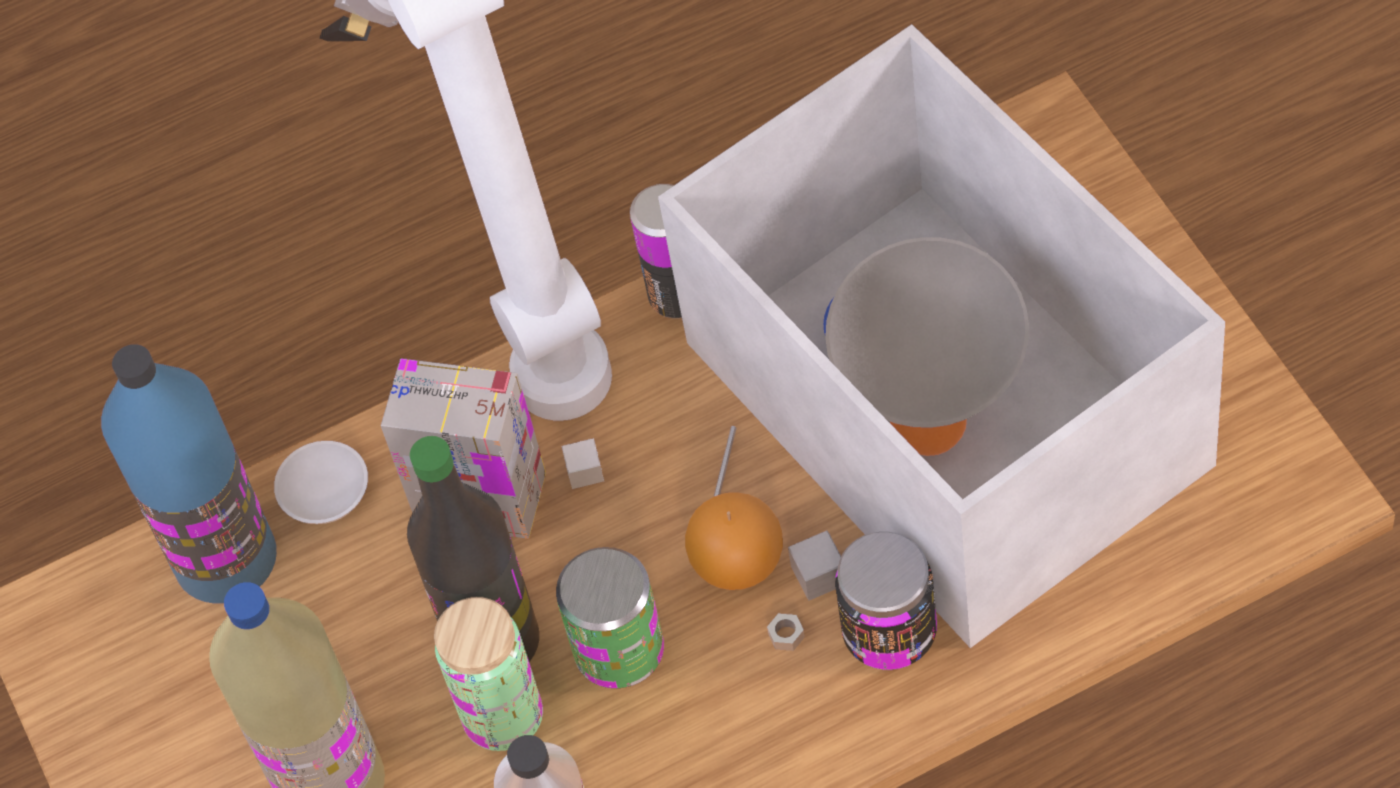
**The can seen at 610,617 and point 535,479: distance, in feet?**
0.7 feet

**What depth would a depth sensor at the camera report for point 1253,538, in feet?**
8.6 feet

**Depth to the cube seen at 582,463, please. Use feet.**
8.8 feet

**What's the camera's distance to point 1008,562, in feet?**
8.3 feet

**How far does the can seen at 610,617 lie from the point of view of this shot, in feet?**
8.3 feet

**How far back from the lens is the box seen at 471,431, in feet?**
8.4 feet

